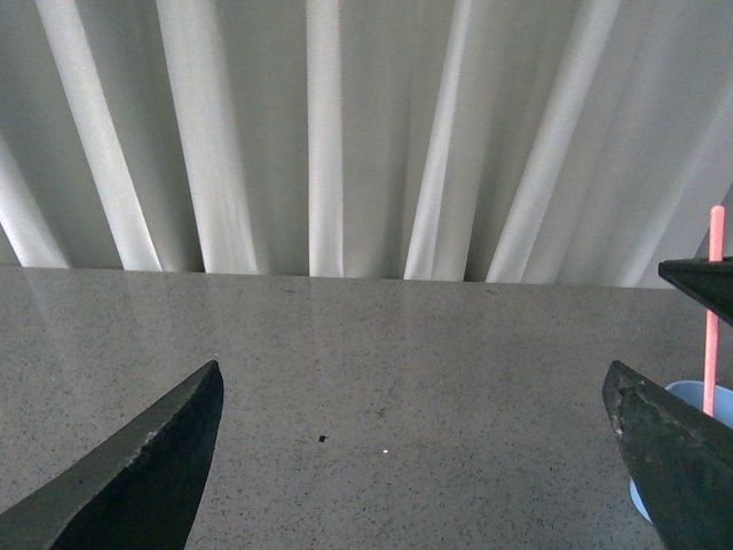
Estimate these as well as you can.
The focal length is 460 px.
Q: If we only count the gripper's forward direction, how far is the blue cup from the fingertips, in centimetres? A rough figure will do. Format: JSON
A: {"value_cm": 18}
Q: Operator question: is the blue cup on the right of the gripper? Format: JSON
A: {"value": true}
